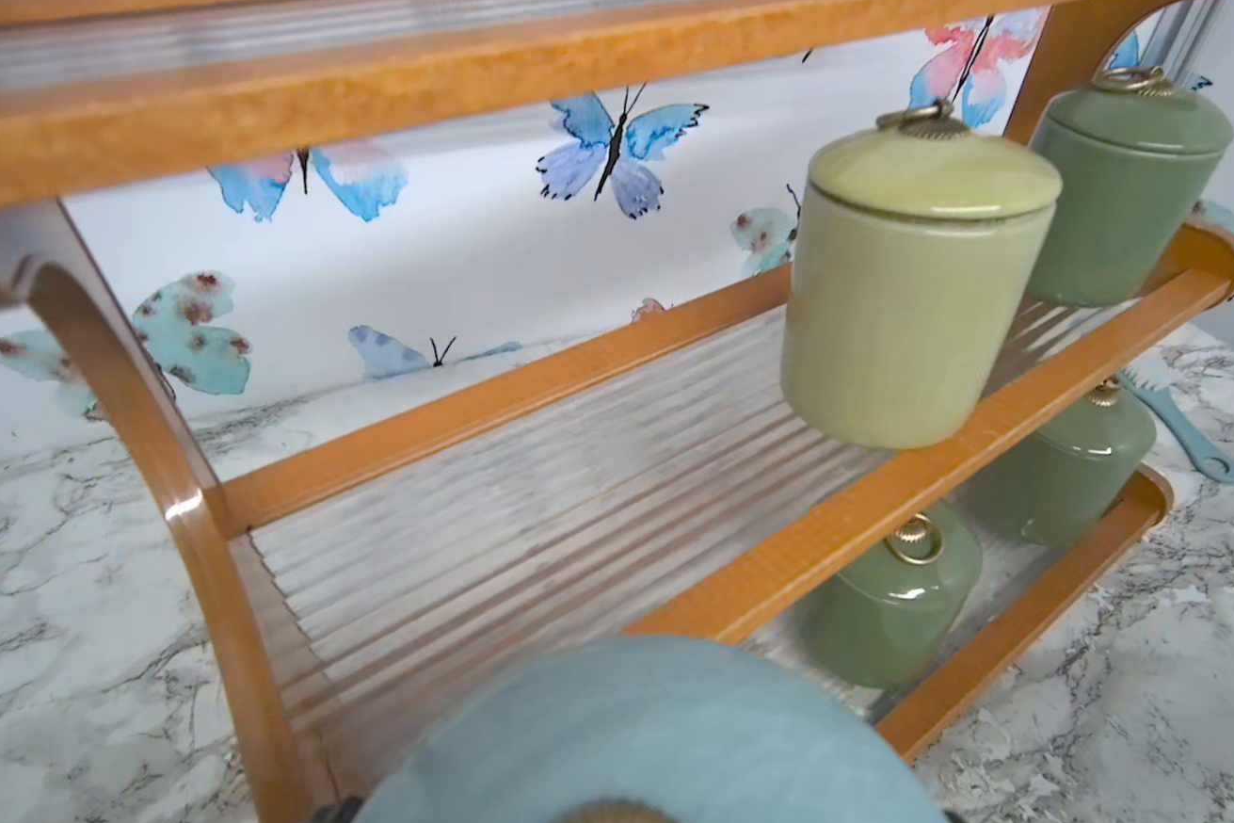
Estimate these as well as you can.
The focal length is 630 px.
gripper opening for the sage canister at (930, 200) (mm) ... 75
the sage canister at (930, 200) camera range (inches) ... 7.4
